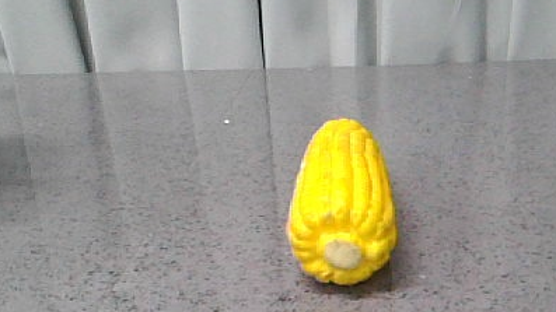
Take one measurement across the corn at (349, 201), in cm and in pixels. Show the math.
True span ≈ 4.9 cm
Edges: (292, 201), (394, 201)
Apparent span = 394 - 292 = 102 px
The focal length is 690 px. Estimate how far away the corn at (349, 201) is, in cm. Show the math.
Distance = focal length · true span / apparent span = 690 · 4.9 / 102 = 33.1 cm
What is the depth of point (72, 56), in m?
0.767
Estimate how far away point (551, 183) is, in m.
0.431
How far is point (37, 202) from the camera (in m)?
0.437
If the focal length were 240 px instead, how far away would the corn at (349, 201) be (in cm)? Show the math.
Distance = focal length · true span / apparent span = 240 · 4.9 / 102 = 11.5 cm
